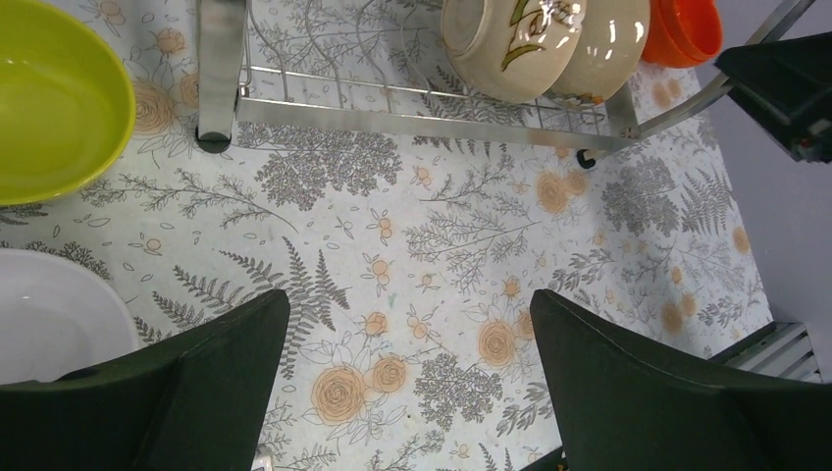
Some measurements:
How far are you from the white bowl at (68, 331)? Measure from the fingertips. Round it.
roughly 21 centimeters
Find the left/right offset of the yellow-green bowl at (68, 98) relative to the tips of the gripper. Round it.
About 21 centimeters to the left.
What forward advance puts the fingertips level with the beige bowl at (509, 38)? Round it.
Something like 21 centimeters.
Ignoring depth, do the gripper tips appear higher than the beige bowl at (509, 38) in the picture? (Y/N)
N.
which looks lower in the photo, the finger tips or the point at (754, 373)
The point at (754, 373) is lower in the photo.
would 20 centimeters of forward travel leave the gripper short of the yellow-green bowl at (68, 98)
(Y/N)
N.
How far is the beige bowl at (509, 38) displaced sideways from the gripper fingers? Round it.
6 centimeters to the right, more or less.
